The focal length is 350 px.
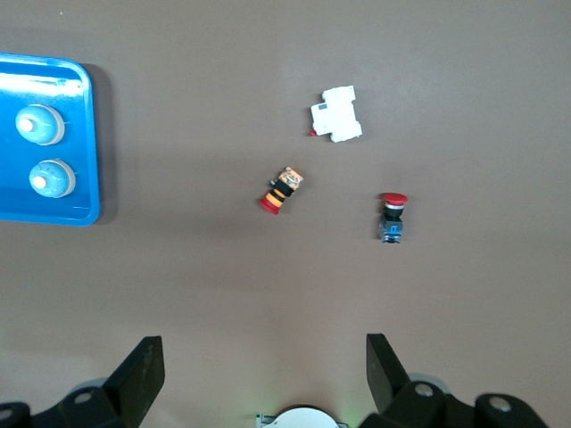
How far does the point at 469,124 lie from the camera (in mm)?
542

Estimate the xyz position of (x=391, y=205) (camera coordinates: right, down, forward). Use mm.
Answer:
(165, -16, 550)

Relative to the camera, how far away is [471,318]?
0.64 m

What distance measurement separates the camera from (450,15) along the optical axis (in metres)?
0.50

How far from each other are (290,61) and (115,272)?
19.02 inches

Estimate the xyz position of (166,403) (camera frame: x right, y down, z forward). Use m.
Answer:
(-0.253, 0.394, 0.716)

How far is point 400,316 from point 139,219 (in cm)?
50.4

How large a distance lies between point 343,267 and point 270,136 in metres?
0.26

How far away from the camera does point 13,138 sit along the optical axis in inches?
22.65

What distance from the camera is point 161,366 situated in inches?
5.80

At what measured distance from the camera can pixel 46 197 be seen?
601 millimetres

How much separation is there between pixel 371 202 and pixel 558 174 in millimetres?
305

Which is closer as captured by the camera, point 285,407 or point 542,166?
point 542,166

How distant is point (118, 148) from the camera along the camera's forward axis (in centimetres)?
57.5

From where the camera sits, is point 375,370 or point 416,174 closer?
point 375,370

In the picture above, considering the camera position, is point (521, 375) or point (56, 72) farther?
point (521, 375)

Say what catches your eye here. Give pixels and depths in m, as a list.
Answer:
- bell (41,124): 0.533 m

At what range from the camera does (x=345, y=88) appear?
0.50 m
